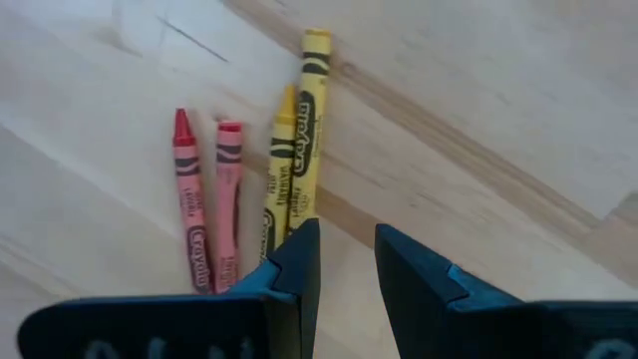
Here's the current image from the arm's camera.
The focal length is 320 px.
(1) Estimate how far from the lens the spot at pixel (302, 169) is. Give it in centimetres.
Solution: Somewhere near 11.5 centimetres.
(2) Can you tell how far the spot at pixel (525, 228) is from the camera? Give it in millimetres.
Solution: Its depth is about 117 millimetres.
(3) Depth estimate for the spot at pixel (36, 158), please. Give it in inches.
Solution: Depth: 5.2 inches.
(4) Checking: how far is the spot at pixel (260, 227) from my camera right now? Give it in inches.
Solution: 5.1 inches or so.
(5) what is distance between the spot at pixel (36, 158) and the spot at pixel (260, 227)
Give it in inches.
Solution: approx 3.9 inches
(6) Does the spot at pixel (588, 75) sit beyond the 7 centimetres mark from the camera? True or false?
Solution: true
